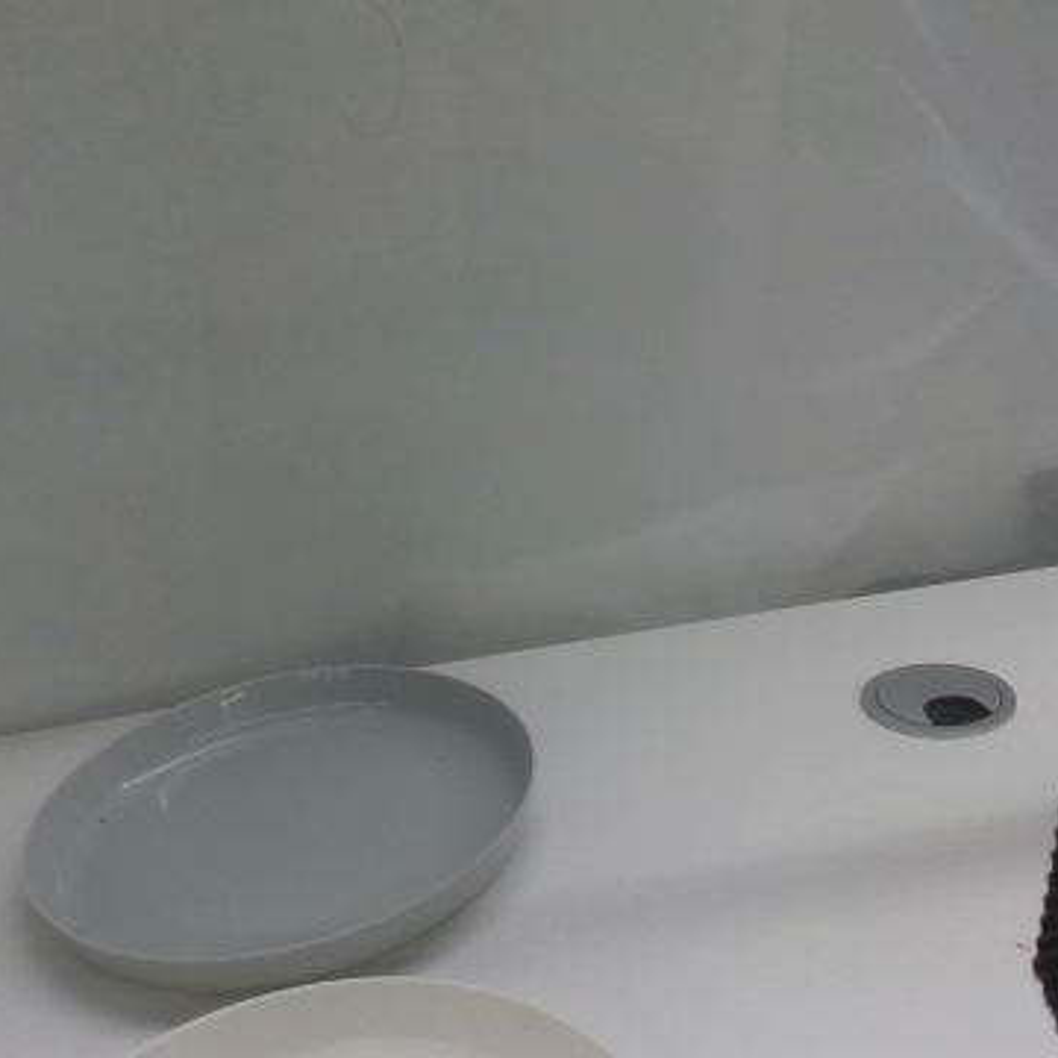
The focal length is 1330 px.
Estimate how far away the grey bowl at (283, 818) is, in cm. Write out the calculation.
Real size ≈ 18.2 cm
Opposite edges: (24, 884), (533, 775)
Apparent size = √((533 − 24)² + (884 − 775)²) = 521 px
Depth = focal length × real size ÷ apparent size = 1330 × 18.2 ÷ 521 = 46.5 cm
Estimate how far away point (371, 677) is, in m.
0.578
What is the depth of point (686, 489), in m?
0.627
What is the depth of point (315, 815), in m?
0.503
